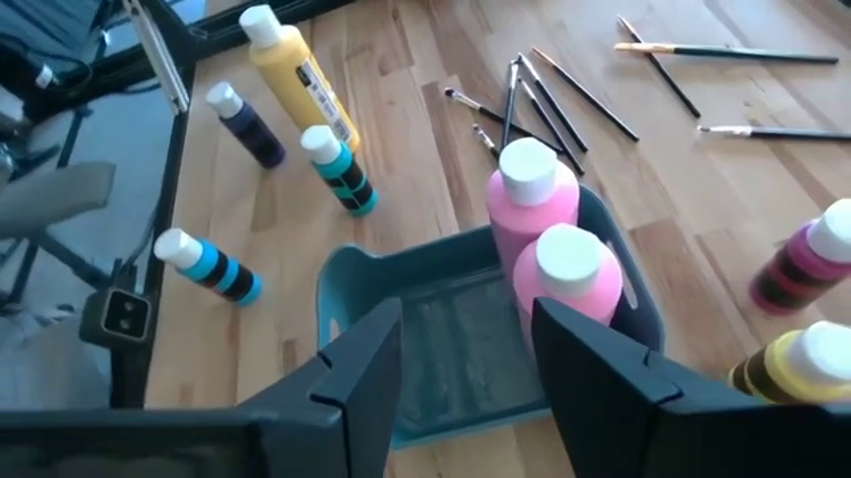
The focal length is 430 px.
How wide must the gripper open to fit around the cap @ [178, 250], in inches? 1.4 inches.
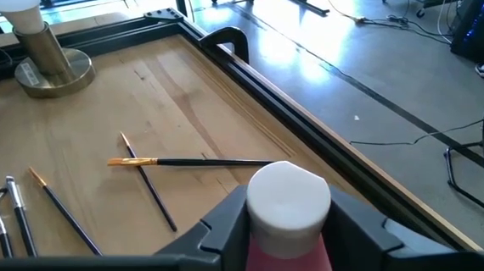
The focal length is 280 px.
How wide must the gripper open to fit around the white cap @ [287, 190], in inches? 0.9 inches.
